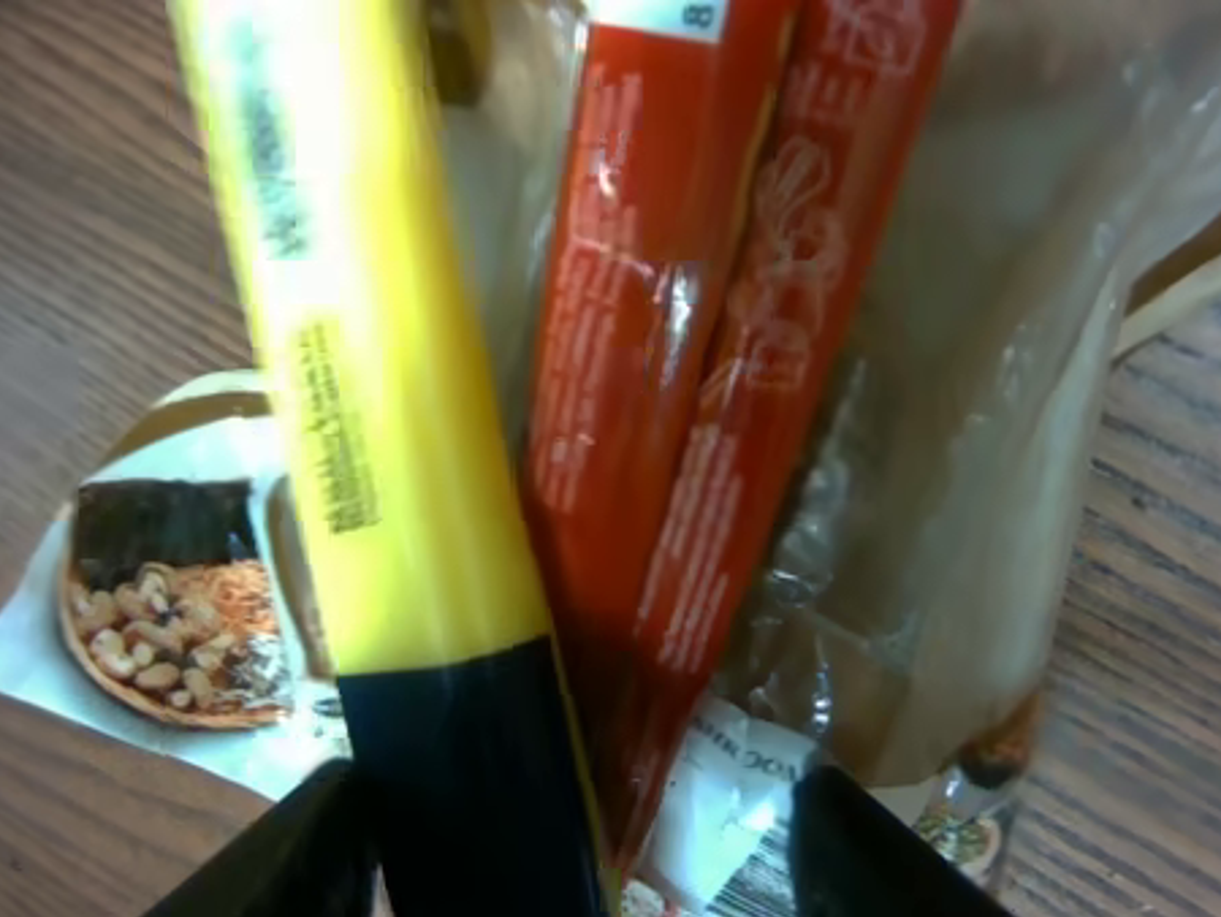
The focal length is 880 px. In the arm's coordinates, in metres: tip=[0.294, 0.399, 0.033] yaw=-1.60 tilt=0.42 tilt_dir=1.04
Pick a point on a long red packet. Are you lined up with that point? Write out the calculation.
Long red packet: at (856, 82)
Going straight down, the gripper lands at: (590, 807)
Gap right in the picture ≈ 0.023 m
Gap up in the picture ≈ 0.070 m
Picture right, in the arm's axes = (cos(yaw), sin(yaw)) = (cos(-1.60), sin(-1.60)) = (-0.029, -1.000)
Picture up, in the arm's axes = (-sin(yaw), cos(yaw)) = (1.000, -0.029)
Move = gap right × picture right + gap up × picture up = 0.023 × (-0.029, -1.000) + 0.070 × (1.000, -0.029) = (0.069, -0.025) m
Target = tip + move = (0.294, 0.399) + (0.069, -0.025) = (0.363, 0.374) m
Distance to move = √(0.069² + (-0.025)²) = 0.073 m
Lined up (within 0.02 m)? 0.073 ≥ 0.02, so no
